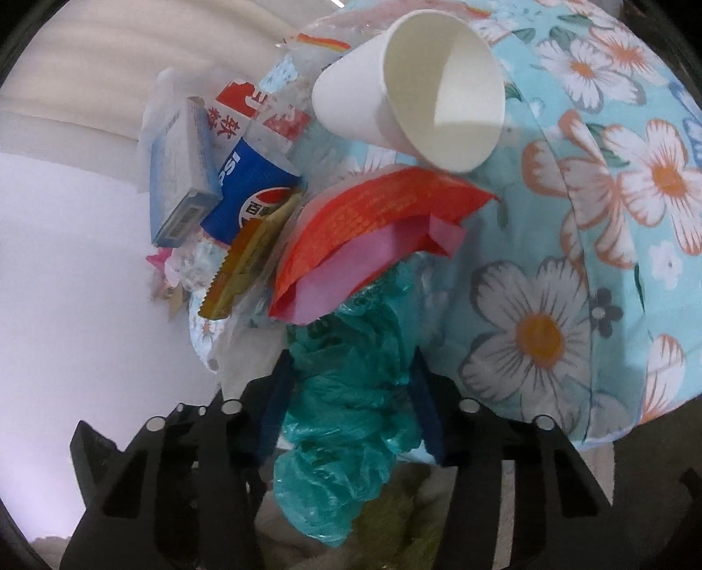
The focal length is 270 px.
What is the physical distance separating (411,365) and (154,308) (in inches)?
61.47

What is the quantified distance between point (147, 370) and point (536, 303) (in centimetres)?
157.1

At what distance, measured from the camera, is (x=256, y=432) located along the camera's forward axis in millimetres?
66

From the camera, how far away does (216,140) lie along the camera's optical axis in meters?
0.195

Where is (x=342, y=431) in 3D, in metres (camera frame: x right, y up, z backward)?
(-0.002, -0.050, -0.086)

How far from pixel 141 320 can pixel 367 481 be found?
1538 mm

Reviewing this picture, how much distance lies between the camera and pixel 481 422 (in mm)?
66

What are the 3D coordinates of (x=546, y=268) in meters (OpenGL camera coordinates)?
(0.079, 0.009, -0.086)

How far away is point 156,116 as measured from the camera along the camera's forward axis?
0.553ft

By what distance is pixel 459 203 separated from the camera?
3.00 inches

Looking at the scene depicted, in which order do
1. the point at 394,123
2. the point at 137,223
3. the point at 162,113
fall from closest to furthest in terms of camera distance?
the point at 394,123
the point at 162,113
the point at 137,223

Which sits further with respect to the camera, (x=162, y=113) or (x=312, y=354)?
(x=162, y=113)

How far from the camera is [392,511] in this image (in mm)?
147

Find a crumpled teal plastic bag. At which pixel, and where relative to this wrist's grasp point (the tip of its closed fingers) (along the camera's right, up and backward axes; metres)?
(351, 395), offset (0.000, -0.001, 0.038)

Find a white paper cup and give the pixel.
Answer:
(417, 83)

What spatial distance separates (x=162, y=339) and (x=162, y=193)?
141.5 cm

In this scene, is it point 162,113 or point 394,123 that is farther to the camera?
point 162,113

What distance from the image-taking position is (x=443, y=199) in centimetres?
7.4

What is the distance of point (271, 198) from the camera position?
18.4 cm
